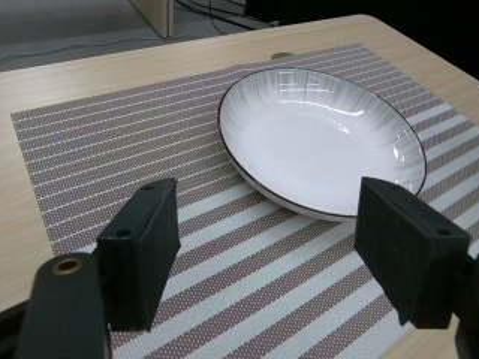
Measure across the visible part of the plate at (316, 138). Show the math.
Physical span ≈ 17.6 cm
Opposite edges: (221, 105), (421, 185)
Span in the image = sqrt((421 - 221)^2 + (185 - 105)^2) = 215 px
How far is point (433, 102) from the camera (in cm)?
40.2
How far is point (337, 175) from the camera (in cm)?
29.0
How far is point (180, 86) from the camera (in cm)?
34.0
